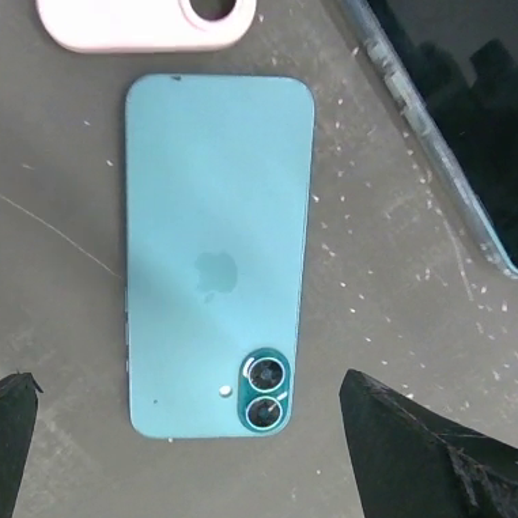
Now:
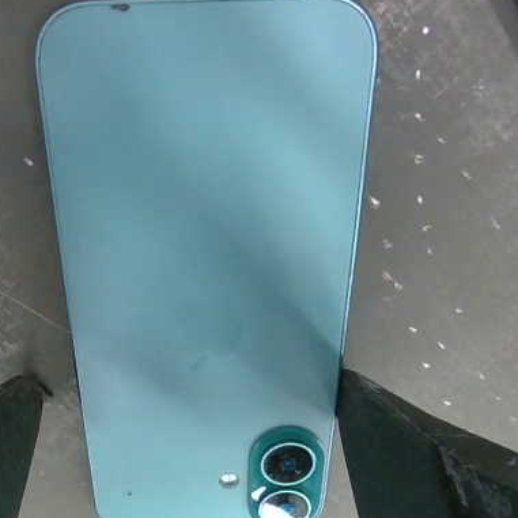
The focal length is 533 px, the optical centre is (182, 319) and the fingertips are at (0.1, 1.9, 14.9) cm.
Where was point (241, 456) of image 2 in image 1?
[234, 370]
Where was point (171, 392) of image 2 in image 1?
[189, 320]
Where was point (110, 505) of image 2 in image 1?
[140, 413]
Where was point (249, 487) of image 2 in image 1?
[239, 396]
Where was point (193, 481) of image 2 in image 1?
[200, 393]
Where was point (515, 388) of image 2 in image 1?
[410, 329]
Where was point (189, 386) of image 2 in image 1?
[201, 315]
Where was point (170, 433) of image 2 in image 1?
[187, 352]
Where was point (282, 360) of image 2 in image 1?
[262, 299]
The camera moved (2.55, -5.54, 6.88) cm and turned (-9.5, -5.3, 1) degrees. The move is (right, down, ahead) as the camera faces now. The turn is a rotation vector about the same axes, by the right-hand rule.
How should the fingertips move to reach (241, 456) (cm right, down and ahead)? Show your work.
In image 1: (234, 370)
Lens distortion: small
Without the rotation = (234, 370) rotated by (9.5, 5.3, -1) degrees = (284, 280)
Parallax in y = 280 - 456 = -176 px
Pixels from centre = 280 - 319 = -39 px
Depth = (focal length · move down - pixels from centre · move ahead) / parallax = (533 · (-5.54) - (-39) · 6.88) / (-176) = (-2952.82 - (-268.32)) / (-176) = -2684.5 / (-176) = 15.3 cm
Right of the camera = (x - centre x) · depth / focal length = (241 - 182) · 15.3 / 533 = 1.7 cm
Down from the camera = (y - centre y) · depth / focal length = (456 - 319) · 15.3 / 533 = 3.9 cm
From the fingertips = (right, down, depth) - fingertips = (1.7, 3.9, 15.3) - (0.1, 1.9, 14.9) = (1.6, 2.0, 0.4) cm
Is that point where the fingertips would close? maybe
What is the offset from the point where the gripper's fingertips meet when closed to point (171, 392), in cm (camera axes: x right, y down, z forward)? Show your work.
In image 1: (189, 320)
Lens distortion: small
Without the rotation = (189, 320) rotated by (9.5, 5.3, -1) degrees = (238, 230)
Parallax in y = 230 - 392 = -162 px
Pixels from centre = 230 - 319 = -89 px
Depth = (focal length · move down - pixels from centre · move ahead) / parallax = (533 · (-5.54) - (-89) · 6.88) / (-162) = (-2952.82 - (-612.32)) / (-162) = -2340.5 / (-162) = 14.4 cm
Right of the camera = (x - centre x) · depth / focal length = (171 - 182) · 14.4 / 533 = -0.3 cm
Down from the camera = (y - centre y) · depth / focal length = (392 - 319) · 14.4 / 533 = 2.0 cm
From the fingertips = (right, down, depth) - fingertips = (-0.3, 2.0, 14.4) - (0.1, 1.9, 14.9) = (-0.4, 0.1, -0.5) cm
Is that point where the fingertips would close? yes
